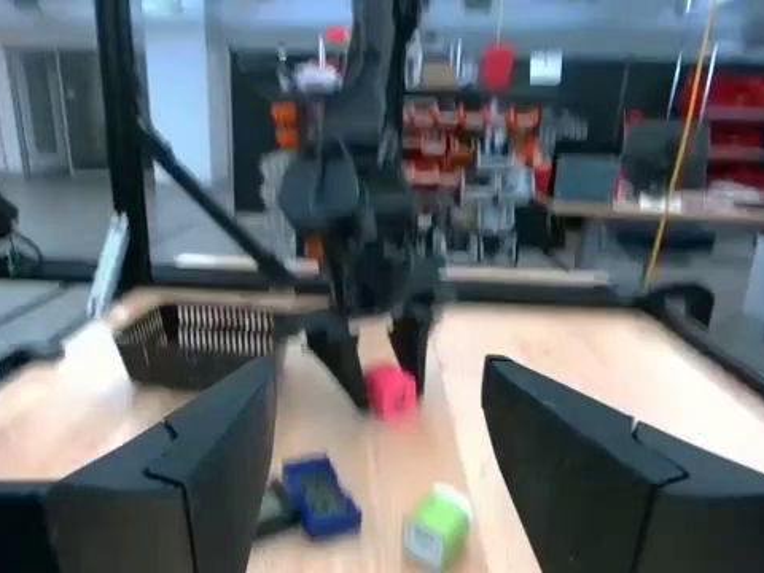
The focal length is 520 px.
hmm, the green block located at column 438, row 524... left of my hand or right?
The green block located at column 438, row 524? right.
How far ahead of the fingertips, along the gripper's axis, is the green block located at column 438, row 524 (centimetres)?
About 13.2 centimeters, forward only.
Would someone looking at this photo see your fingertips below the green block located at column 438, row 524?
No.
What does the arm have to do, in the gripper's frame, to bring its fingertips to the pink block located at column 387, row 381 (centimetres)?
Roughly 3.9 centimeters to the right, 17.6 centimeters down and 29.5 centimeters forward.
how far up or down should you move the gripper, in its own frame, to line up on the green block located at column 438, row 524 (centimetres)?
The up/down offset of the green block located at column 438, row 524 from the tool axis, in the gripper frame, is 17.4 centimeters down.
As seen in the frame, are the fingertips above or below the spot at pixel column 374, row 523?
The fingertips appear above the spot at pixel column 374, row 523 in the frame.
